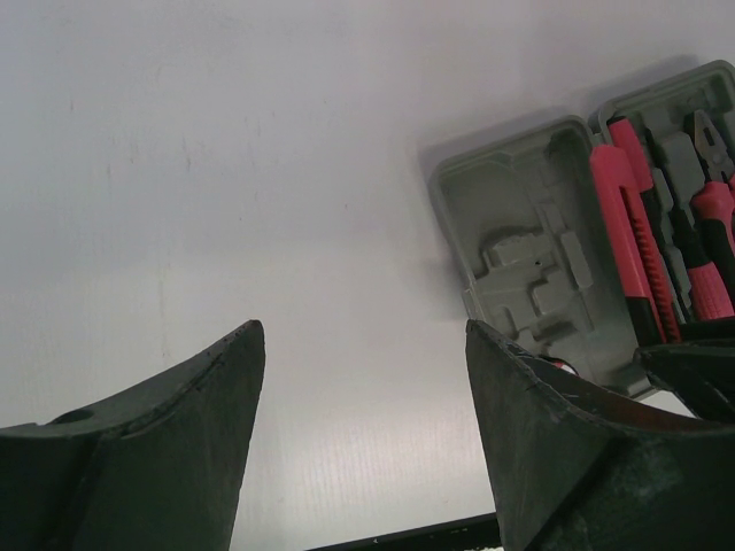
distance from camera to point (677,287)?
0.321 m.
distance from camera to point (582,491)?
0.069 m.
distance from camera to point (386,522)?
0.302 m.
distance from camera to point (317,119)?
0.303 m.
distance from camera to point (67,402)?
0.273 m.
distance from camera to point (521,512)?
0.097 m.
